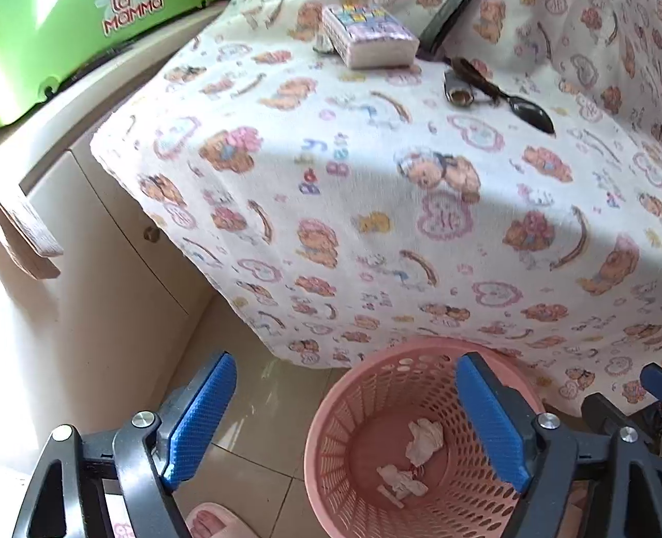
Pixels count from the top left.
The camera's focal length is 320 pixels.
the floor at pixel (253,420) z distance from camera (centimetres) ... 46.0
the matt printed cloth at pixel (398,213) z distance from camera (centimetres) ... 14.1
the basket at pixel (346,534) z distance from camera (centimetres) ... 21.1
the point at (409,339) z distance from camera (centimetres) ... 32.6
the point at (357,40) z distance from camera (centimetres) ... 17.4
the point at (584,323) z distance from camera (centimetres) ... 17.3
